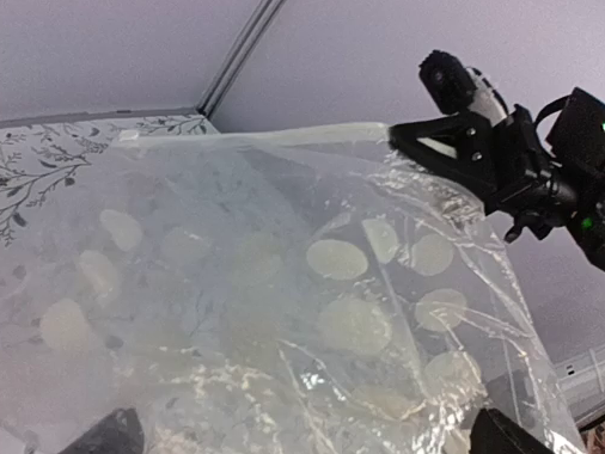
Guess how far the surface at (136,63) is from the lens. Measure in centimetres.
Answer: 60.9 centimetres
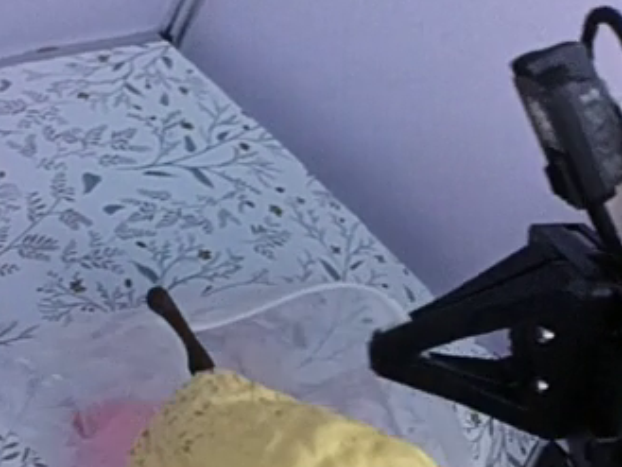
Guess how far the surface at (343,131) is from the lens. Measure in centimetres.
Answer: 82.7 centimetres
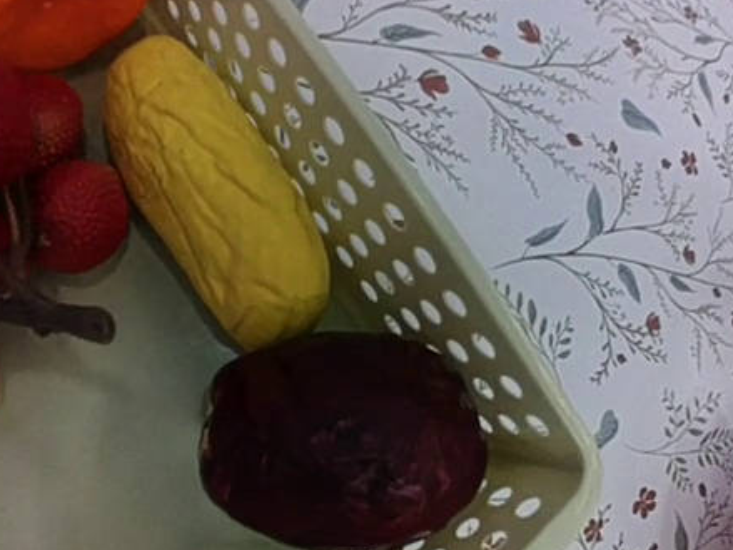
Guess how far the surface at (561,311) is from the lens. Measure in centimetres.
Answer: 25.3 centimetres
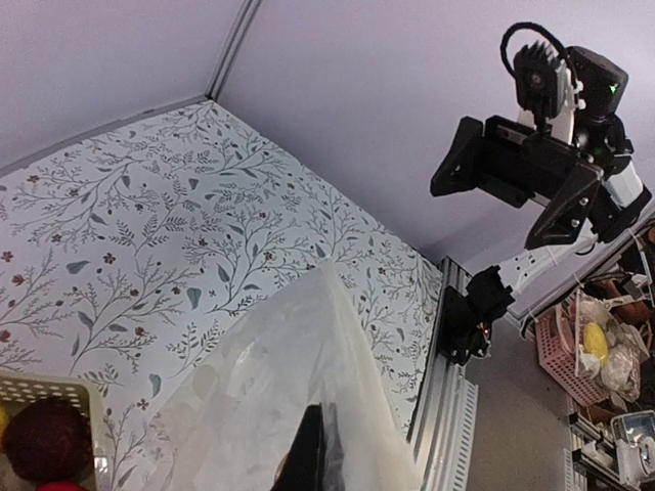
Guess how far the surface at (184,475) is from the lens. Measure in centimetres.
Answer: 27.8 centimetres
